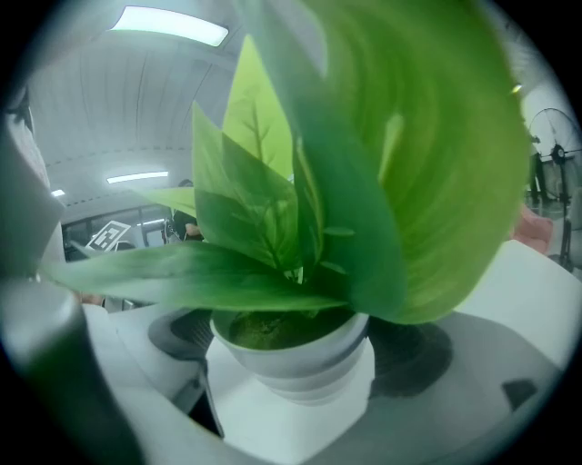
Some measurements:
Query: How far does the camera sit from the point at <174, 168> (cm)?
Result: approx. 235.9 centimeters
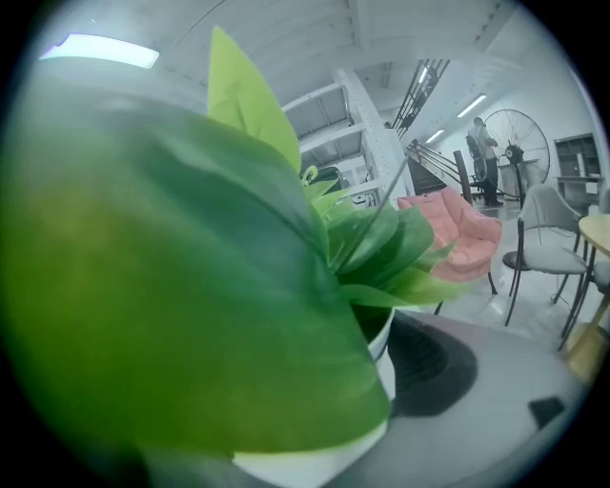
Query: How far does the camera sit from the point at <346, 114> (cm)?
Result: approx. 118.6 centimeters
